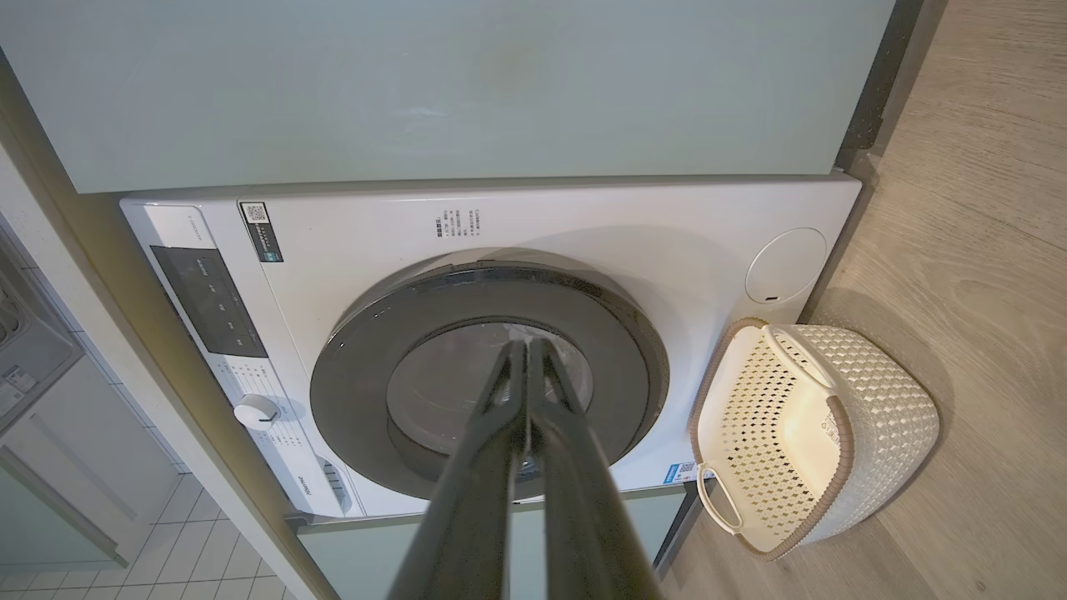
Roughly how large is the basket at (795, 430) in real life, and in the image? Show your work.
Physical span ≈ 30.7 cm
Edges: (719, 525), (868, 341)
Apparent span = √((868 − 719)² + (525 − 341)²) = 237 px
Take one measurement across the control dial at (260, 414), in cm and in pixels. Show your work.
Physical span ≈ 5.5 cm
Edges: (241, 400), (273, 424)
Apparent span = √((273 − 241)² + (424 − 400)²) = 40 px
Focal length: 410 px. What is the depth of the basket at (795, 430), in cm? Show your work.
Distance from the camera = focal length × physical span ÷ apparent span = 410 × 30.7 ÷ 237 = 53.1 cm
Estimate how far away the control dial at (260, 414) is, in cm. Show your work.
Distance from the camera = focal length × physical span ÷ apparent span = 410 × 5.5 ÷ 40 = 56.4 cm
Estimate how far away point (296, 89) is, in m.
0.329
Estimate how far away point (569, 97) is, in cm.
36.1
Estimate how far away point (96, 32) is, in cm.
29.0
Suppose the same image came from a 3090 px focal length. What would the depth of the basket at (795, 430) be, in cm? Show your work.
Distance from the camera = focal length × physical span ÷ apparent span = 3090 × 30.7 ÷ 237 = 400.3 cm
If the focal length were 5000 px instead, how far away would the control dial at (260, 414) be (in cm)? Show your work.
Distance from the camera = focal length × physical span ÷ apparent span = 5000 × 5.5 ÷ 40 = 687.5 cm
